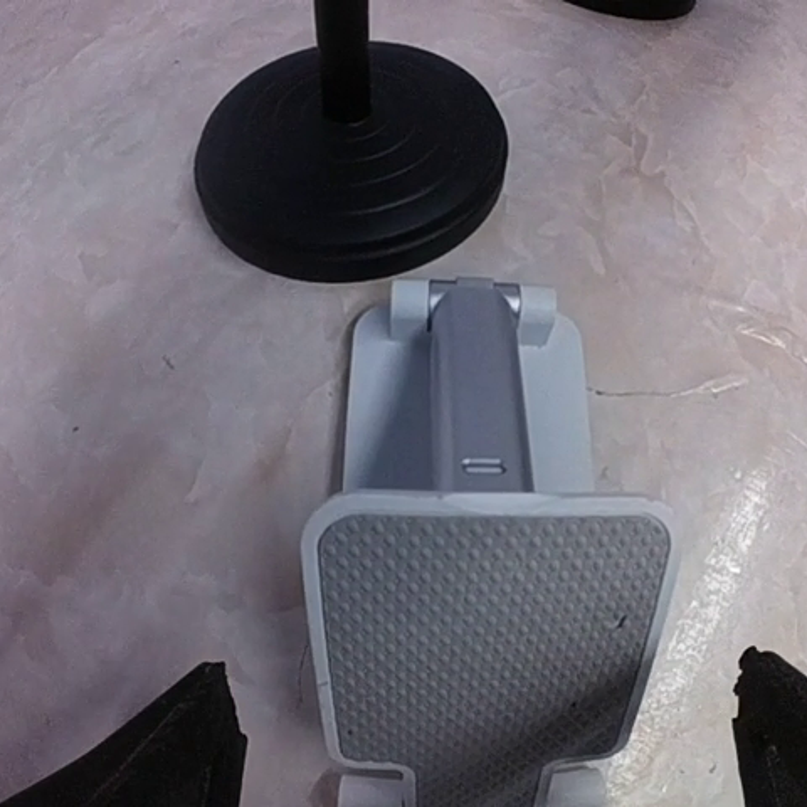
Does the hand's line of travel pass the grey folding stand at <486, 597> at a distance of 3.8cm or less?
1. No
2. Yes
2
